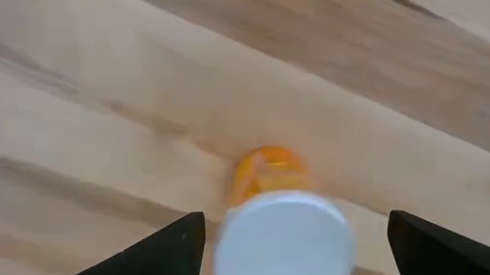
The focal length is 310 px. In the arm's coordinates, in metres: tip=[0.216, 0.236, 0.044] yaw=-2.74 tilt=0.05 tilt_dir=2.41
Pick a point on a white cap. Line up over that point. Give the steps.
White cap: at (285, 252)
Spot straight below the gripper: (302, 224)
Error right in the picture ≈ -0.007 m
Error up in the picture ≈ -0.003 m
Picture right, in the arm's axes = (cos(yaw), sin(yaw)) = (cos(-2.74), sin(-2.74)) = (-0.920, -0.391)
Picture up, in the arm's axes = (-sin(yaw), cos(yaw)) = (0.391, -0.920)
Move = error right * picture right + error up * picture up = -0.007 * (-0.920, -0.391) + (-0.003) * (0.391, -0.920) = (0.005, 0.005) m
Goal = tip + move = (0.216, 0.236) + (0.005, 0.005) = (0.221, 0.241) m
Distance to move = sqrt(0.005^2 + 0.005^2) = 0.007 m
Lined up to begin with (within 0.02 m)? 0.007 < 0.02, so yes
